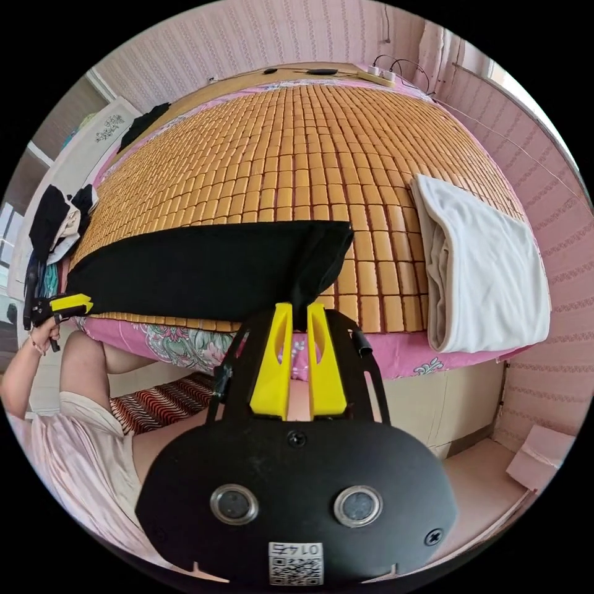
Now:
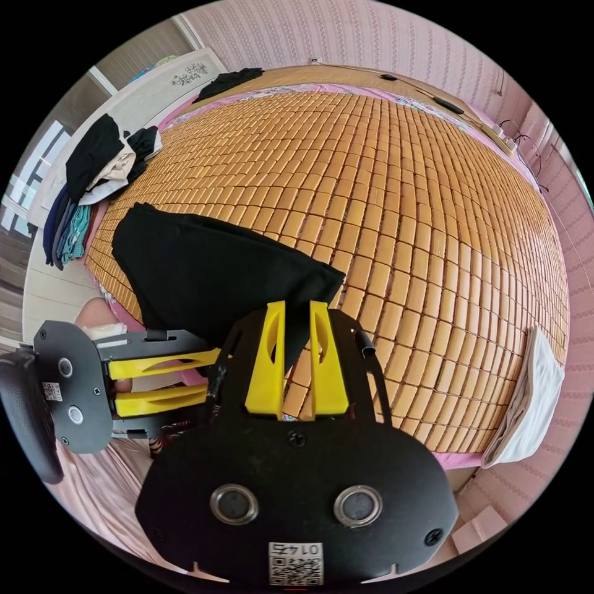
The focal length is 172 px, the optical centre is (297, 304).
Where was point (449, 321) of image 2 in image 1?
[270, 207]
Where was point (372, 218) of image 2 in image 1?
[208, 180]
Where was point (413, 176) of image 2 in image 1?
[248, 138]
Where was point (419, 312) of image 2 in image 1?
[239, 214]
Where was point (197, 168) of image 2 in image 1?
[121, 205]
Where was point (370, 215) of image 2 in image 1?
[208, 179]
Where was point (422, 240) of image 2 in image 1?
[243, 173]
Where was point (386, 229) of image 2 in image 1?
[216, 181]
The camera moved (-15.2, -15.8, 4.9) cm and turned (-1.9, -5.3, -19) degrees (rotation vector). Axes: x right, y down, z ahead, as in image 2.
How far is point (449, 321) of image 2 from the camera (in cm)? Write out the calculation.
In image 1: (270, 207)
Lens distortion: too large to triangulate
Depth by eye ≈ 15.7 cm
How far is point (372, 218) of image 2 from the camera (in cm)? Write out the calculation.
In image 1: (208, 180)
Lens distortion: too large to triangulate
Depth by eye ≈ 19.3 cm
